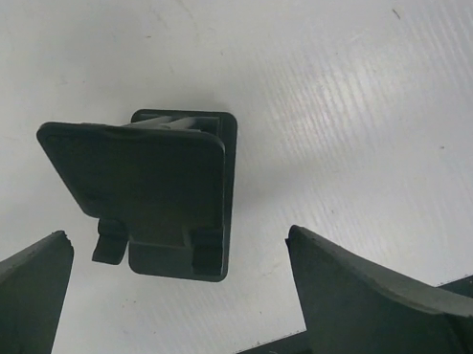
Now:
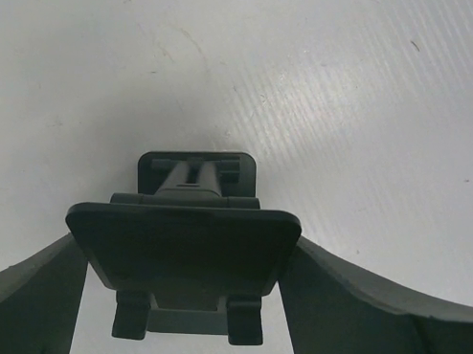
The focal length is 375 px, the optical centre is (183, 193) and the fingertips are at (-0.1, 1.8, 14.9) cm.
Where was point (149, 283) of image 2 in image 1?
[114, 206]
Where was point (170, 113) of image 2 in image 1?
[163, 75]
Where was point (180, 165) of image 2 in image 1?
[163, 117]
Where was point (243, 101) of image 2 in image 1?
[229, 65]
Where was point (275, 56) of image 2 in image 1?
[260, 23]
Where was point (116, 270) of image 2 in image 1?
[87, 192]
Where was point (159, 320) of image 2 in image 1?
[142, 259]
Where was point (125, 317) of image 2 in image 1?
[105, 246]
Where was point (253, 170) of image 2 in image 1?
[233, 129]
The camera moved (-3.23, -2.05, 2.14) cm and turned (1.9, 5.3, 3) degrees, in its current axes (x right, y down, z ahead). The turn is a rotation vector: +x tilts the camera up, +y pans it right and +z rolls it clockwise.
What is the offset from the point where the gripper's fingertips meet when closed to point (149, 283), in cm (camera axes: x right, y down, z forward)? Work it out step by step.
Same point in image 1: (114, 206)
Lens distortion: small
With the camera's turn undone = (114, 206) rotated by (-1.9, -5.3, -3) degrees = (78, 223)
Parallax in x = 78 − 149 = -71 px
Pixels from centre = 78 − 183 = -105 px
Depth = (focal length × move right − pixels from centre × move ahead) ÷ parallax = (375 × (-3.23) − (-105) × 2.14) ÷ (-71) = (-1211.25 − (-224.7)) ÷ (-71) = -986.55 ÷ (-71) = 13.9 cm
Right of the camera = (x − centre x) × depth ÷ focal length = (149 − 183) × 13.9 ÷ 375 = -1.3 cm
Down from the camera = (y − centre y) × depth ÷ focal length = (283 − 193) × 13.9 ÷ 375 = 3.3 cm
Offset = (right, down, depth) − fingertips = (-1.3, 3.3, 13.9) − (-0.1, 1.8, 14.9) = (-1.2, 1.5, -1.0) cm
Between the fingers? yes
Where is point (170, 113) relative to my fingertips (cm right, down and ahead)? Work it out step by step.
Same point in image 1: (163, 75)
Lens distortion: small
With the camera's turn undone = (163, 75) rotated by (-1.9, -5.3, -3) degrees = (122, 90)
Parallax in x = 122 − 170 = -48 px
Pixels from centre = 122 − 183 = -61 px
Depth = (focal length × move right − pixels from centre × move ahead) ÷ parallax = (375 × (-3.23) − (-61) × 2.14) ÷ (-48) = (-1211.25 − (-130.54)) ÷ (-48) = -1080.71 ÷ (-48) = 22.5 cm
Right of the camera = (x − centre x) × depth ÷ focal length = (170 − 183) × 22.5 ÷ 375 = -0.8 cm
Down from the camera = (y − centre y) × depth ÷ focal length = (113 − 193) × 22.5 ÷ 375 = -4.8 cm
Offset = (right, down, depth) − fingertips = (-0.8, -4.8, 22.5) − (-0.1, 1.8, 14.9) = (-0.7, -6.6, 7.6) cm
Between the fingers? no
